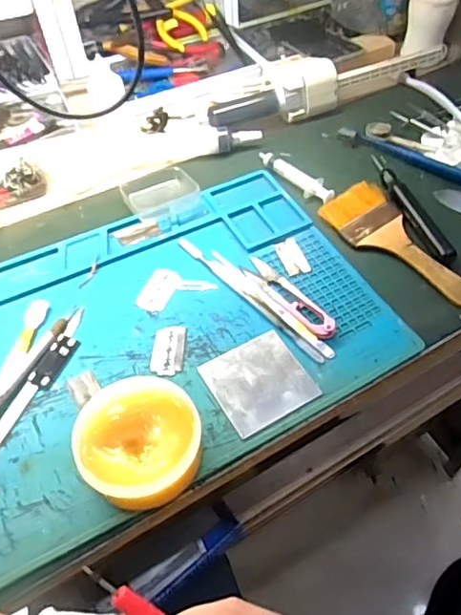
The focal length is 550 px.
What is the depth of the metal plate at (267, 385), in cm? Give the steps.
Opposite edges: (218, 405), (298, 360)
Actual span across the line of sight ≈ 6.7 cm
Span in pixels = √((298 - 218)² + (405 - 360)²) = 92 px
Distance from the camera = focal length · actual span / span in pixels = 550 · 6.7 / 92 = 40.1 cm
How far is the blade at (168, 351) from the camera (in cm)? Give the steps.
Opposite edges: (173, 325), (163, 376)
Actual span across the line of sight ≈ 3.9 cm
Span in pixels = √((173 - 163)² + (376 - 325)²) = 52 px
Distance from the camera = focal length · actual span / span in pixels = 550 · 3.9 / 52 = 41.2 cm
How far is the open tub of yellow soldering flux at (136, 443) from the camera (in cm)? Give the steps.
Opposite edges: (136, 376), (136, 511)
Actual span across the line of sight ≈ 8.5 cm
Span in pixels = 511 - 376 = 135 px
Distance from the camera = focal length · actual span / span in pixels = 550 · 8.5 / 135 = 34.6 cm
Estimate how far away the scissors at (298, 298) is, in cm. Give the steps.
Opposite edges: (250, 260), (334, 335)
Actual span across the line of sight ≈ 9.1 cm
Span in pixels = √((334 - 250)² + (335 - 260)²) = 113 px
Distance from the camera = focal length · actual span / span in pixels = 550 · 9.1 / 113 = 44.3 cm
